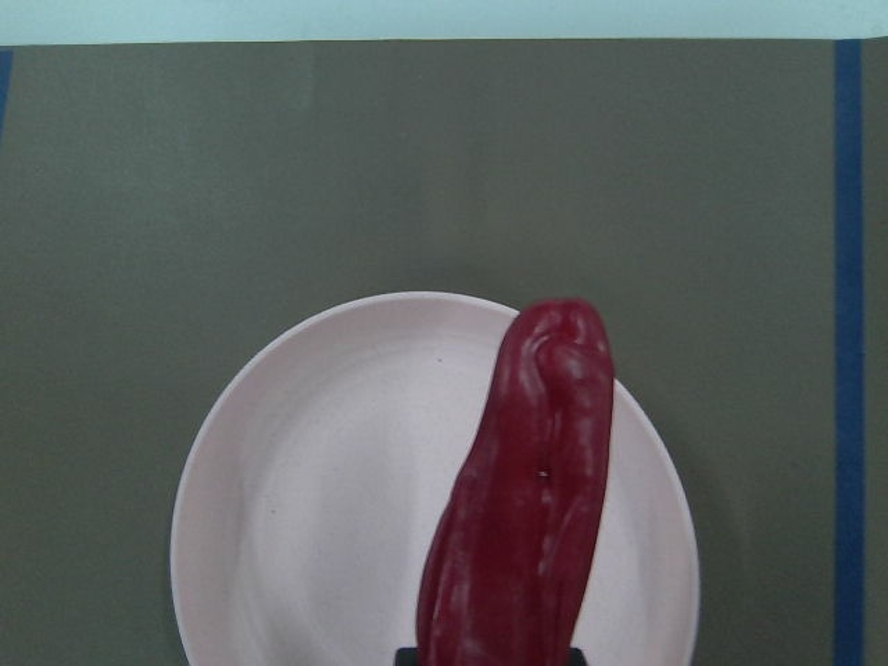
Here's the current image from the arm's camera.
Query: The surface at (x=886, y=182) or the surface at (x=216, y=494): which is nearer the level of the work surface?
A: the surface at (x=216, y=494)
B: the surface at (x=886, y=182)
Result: B
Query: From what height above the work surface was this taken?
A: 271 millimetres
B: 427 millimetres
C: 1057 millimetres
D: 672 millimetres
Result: A
